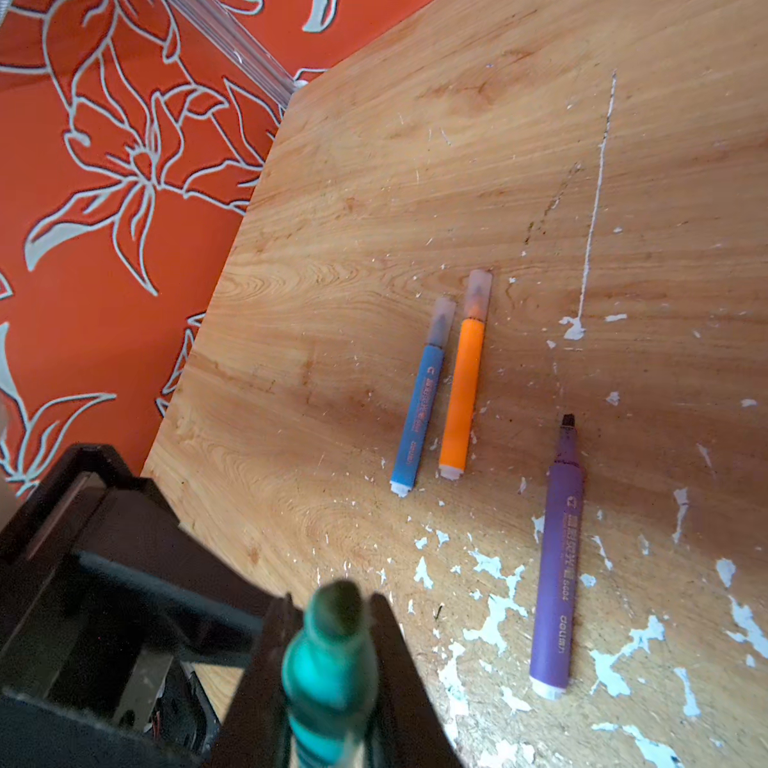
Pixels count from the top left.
**If the blue pen at (443, 310)'s image x-coordinate (increasing rightward) were mistakenly reported using the purple pen at (563, 505)'s, would the value be too large or too small?**
Too large.

**A list sorted from nearest to farthest from the camera puts the purple pen at (563, 505) before the blue pen at (443, 310). Is that order correct or wrong?**
Correct.

**Would shifting the purple pen at (563, 505) to the right, in the camera's view, reduce its clearance from the blue pen at (443, 310)?**
No.

